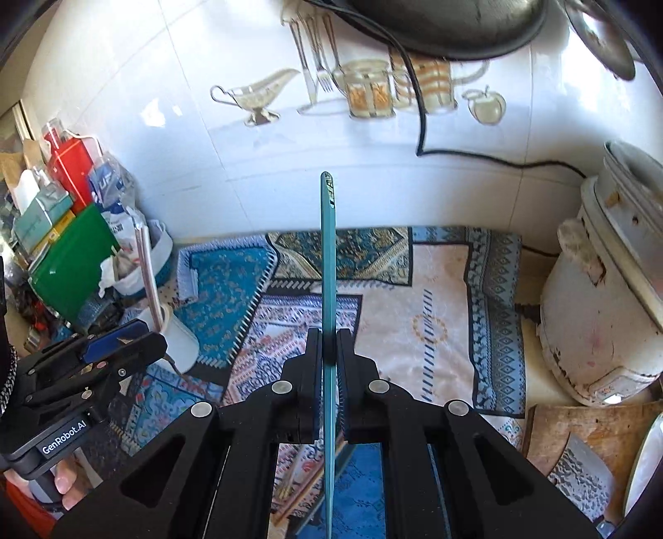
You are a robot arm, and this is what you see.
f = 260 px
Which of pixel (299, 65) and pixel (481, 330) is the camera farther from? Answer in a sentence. Pixel (481, 330) is deeper.
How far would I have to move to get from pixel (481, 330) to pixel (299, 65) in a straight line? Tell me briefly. About 41.8 cm, straight-line.
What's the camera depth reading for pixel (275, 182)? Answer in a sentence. It's 37.3 cm away.
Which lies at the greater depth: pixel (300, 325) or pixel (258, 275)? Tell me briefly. Pixel (258, 275), by depth.
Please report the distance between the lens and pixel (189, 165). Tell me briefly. 37.8 cm.
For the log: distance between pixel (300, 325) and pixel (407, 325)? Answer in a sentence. My estimate is 15.7 cm.
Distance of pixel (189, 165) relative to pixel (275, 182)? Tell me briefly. Roughly 17.0 cm.
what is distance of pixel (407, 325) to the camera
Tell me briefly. Roughly 33.2 cm.
